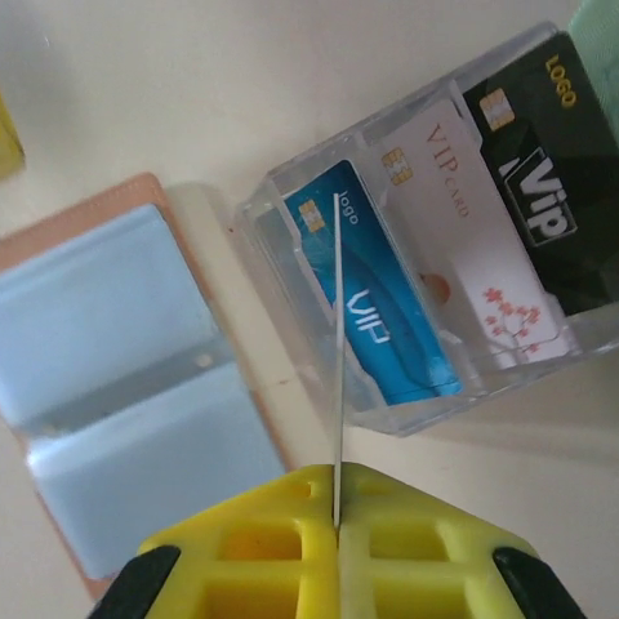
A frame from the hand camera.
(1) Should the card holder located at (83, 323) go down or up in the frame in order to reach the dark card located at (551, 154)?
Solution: up
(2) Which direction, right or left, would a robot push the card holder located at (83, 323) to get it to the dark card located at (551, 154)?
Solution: right
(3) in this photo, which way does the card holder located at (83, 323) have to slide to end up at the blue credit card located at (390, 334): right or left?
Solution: right
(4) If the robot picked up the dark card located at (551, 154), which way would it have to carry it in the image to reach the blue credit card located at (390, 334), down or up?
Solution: down
